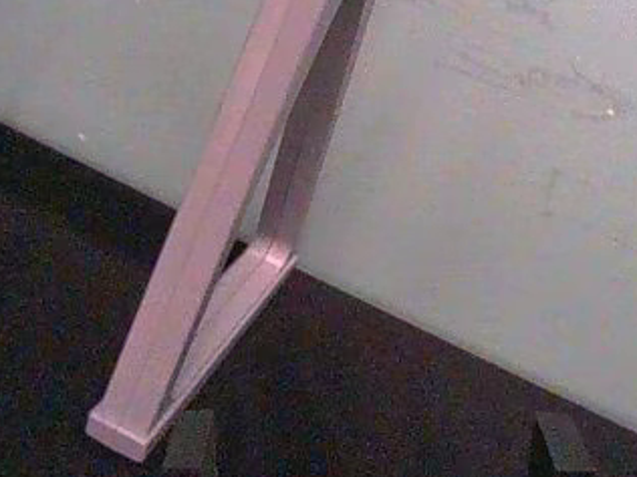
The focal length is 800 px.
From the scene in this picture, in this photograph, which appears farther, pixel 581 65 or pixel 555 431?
pixel 581 65

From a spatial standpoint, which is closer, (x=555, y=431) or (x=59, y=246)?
(x=555, y=431)

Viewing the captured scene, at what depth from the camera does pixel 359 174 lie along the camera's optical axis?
429 mm

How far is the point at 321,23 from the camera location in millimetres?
262

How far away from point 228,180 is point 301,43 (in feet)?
0.18

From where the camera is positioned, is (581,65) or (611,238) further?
(611,238)

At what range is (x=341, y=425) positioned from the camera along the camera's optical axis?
1.191 feet

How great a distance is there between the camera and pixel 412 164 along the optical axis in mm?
419

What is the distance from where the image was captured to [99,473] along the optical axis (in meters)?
0.30

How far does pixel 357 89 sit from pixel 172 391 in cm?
18.1

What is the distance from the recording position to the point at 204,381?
0.35m

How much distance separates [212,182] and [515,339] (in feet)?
0.76

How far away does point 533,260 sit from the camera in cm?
42.2

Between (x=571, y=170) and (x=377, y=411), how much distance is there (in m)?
0.15

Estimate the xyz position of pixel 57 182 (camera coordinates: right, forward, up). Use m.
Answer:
(-0.147, 0.449, 0.032)

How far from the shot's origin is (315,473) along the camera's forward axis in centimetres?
33.5

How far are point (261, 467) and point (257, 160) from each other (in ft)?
0.43

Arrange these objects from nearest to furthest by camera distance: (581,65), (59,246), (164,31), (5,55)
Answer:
(581,65)
(59,246)
(164,31)
(5,55)

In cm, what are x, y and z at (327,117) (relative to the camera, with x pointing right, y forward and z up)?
(0.4, 36.8, 5.7)

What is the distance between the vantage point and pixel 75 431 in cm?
31.2

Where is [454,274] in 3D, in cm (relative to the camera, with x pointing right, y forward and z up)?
(7.5, 43.8, -2.0)

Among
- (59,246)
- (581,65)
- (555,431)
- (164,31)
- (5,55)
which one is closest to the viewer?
(555,431)

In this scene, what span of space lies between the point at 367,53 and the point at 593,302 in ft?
0.58
